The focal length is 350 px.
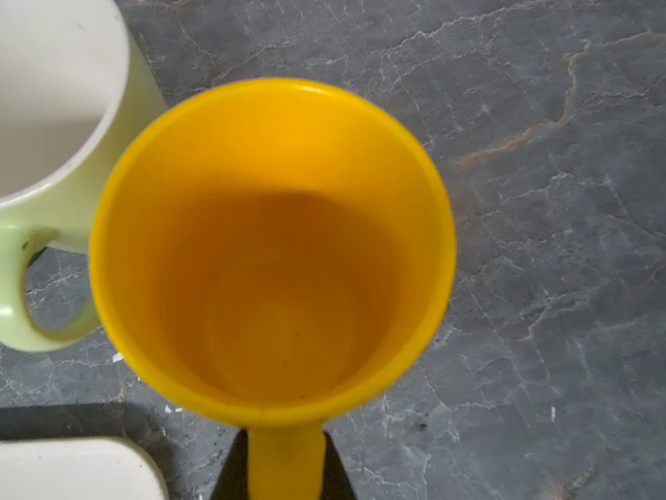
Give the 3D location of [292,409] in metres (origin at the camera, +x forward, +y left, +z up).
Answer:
(0.061, 0.008, -0.026)

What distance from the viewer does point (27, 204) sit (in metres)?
0.087

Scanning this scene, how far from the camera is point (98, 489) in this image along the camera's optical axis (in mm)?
156

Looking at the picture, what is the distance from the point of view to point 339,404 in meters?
0.063

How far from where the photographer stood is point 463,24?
0.792ft

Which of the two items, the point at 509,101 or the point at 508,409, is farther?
the point at 509,101

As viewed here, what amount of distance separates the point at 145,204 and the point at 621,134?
27.2cm

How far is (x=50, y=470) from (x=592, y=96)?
0.363m

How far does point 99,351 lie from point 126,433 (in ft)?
0.138

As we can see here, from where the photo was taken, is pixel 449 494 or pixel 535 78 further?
pixel 535 78

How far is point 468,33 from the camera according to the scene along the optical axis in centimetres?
24.1

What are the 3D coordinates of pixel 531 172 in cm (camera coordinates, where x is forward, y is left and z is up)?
(22.4, -11.5, 4.3)

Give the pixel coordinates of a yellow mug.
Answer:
(273,260)

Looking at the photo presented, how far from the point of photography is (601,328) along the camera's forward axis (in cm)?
20.8

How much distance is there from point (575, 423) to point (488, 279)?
77mm

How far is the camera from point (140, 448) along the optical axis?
15.7 centimetres

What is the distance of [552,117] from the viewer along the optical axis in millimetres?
233

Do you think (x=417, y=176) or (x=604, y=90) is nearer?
(x=417, y=176)
